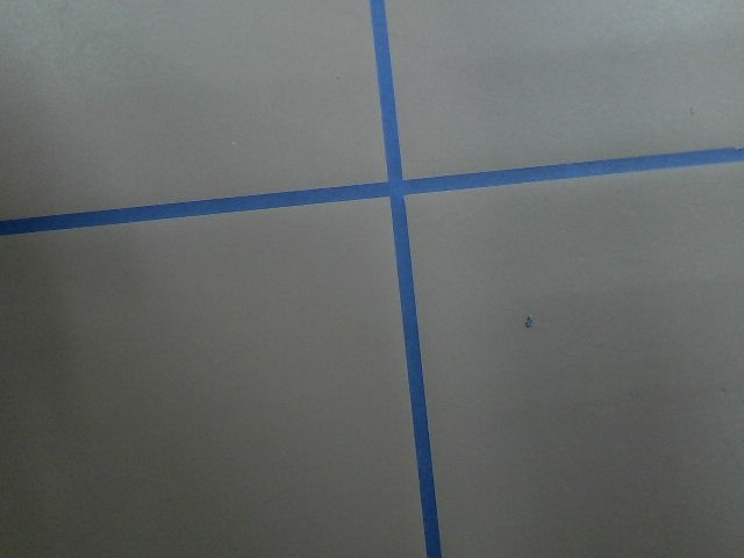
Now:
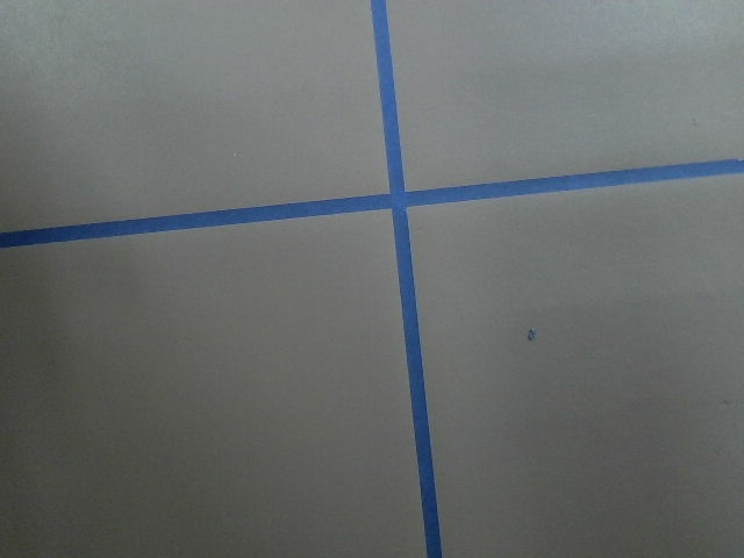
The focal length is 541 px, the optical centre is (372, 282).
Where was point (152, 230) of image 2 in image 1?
[153, 218]
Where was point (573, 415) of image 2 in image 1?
[571, 403]
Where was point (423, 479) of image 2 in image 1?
[421, 466]
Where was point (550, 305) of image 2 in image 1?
[548, 292]
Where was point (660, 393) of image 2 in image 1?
[658, 381]
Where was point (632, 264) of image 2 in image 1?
[630, 252]
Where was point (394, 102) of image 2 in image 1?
[392, 91]
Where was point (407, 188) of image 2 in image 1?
[405, 177]
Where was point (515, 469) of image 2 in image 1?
[513, 456]
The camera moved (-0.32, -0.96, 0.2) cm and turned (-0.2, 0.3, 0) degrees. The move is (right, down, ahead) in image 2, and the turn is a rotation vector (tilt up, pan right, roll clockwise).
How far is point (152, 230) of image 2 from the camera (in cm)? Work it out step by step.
In image 1: (153, 218)
Lens distortion: small
Corrected for the turn = (153, 218) rotated by (0.2, -0.3, 0) degrees = (150, 216)
Parallax in y = 216 - 230 = -14 px
Pixels from centre = 216 - 282 = -66 px
Depth = (focal length * move down - pixels from centre * move ahead) / parallax = (541 * (-0.96) - (-66) * 0.2) / (-14) = (-519.36 - (-13.2)) / (-14) = -506.16 / (-14) = 36.2 cm
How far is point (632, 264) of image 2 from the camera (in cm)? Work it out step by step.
In image 1: (630, 252)
Lens distortion: small
Corrected for the turn = (630, 252) rotated by (0.2, -0.3, 0) degrees = (627, 250)
Parallax in y = 250 - 264 = -14 px
Pixels from centre = 250 - 282 = -32 px
Depth = (focal length * move down - pixels from centre * move ahead) / parallax = (541 * (-0.96) - (-32) * 0.2) / (-14) = (-519.36 - (-6.4)) / (-14) = -512.96 / (-14) = 36.6 cm
